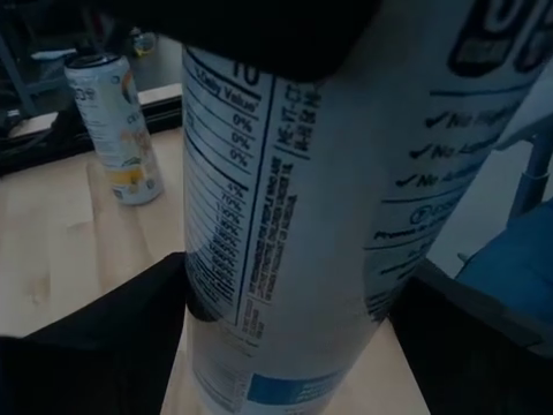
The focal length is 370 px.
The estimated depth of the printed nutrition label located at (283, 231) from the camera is 61 millimetres.
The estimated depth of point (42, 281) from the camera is 334 millimetres.
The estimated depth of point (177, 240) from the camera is 371 millimetres.
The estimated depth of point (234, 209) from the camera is 63 millimetres.
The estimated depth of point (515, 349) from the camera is 62 millimetres.
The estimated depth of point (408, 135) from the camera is 49 millimetres.
